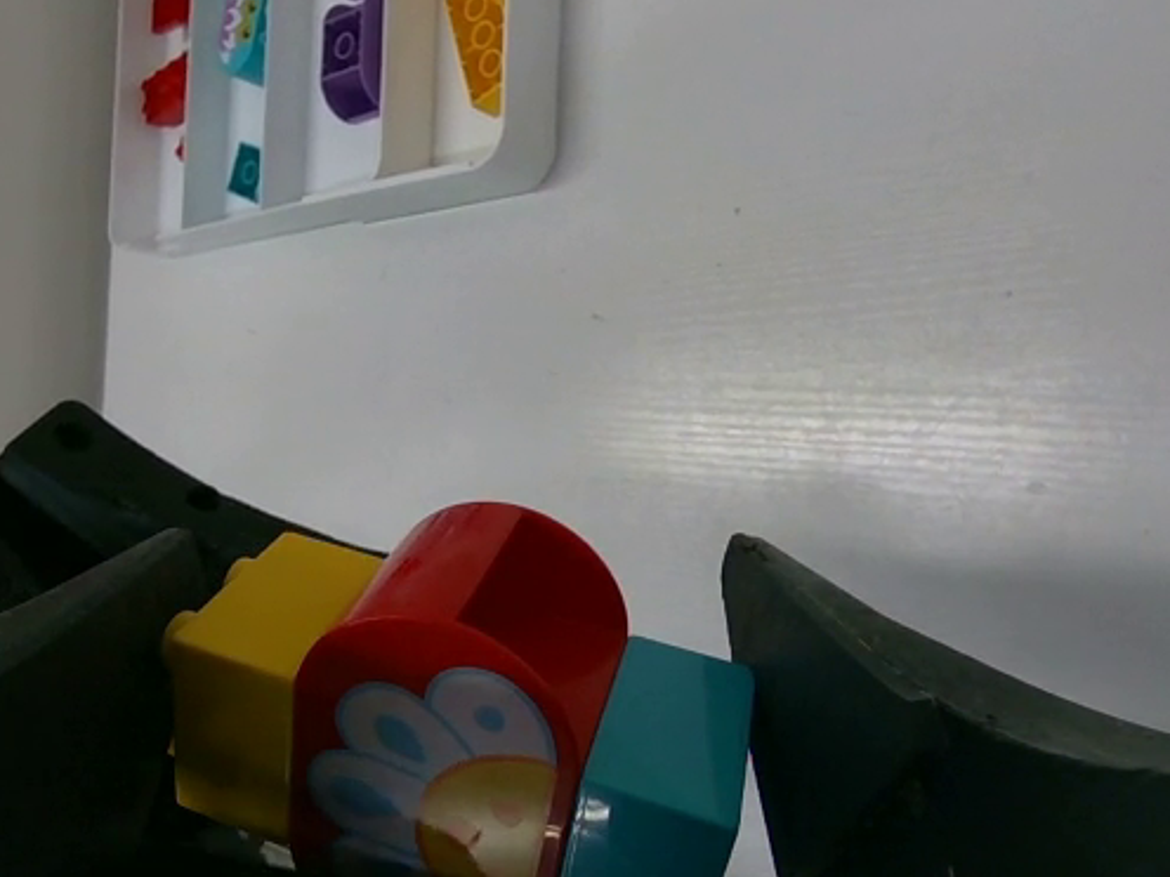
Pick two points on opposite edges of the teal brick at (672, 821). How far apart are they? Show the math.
Physical span ≈ 1.8 cm
Edges: (581, 795), (735, 839)
Span in pixels = √((735 − 581)² + (839 − 795)²) = 160 px
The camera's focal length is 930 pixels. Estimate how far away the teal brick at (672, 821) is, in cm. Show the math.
Distance = focal length × physical span ÷ span in pixels = 930 × 1.8 ÷ 160 = 10.5 cm
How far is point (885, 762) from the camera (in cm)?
8.9
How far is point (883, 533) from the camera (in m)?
0.340
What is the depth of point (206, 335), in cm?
60.4
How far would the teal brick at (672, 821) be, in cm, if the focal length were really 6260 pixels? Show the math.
Distance = focal length × physical span ÷ span in pixels = 6260 × 1.8 ÷ 160 = 70.4 cm
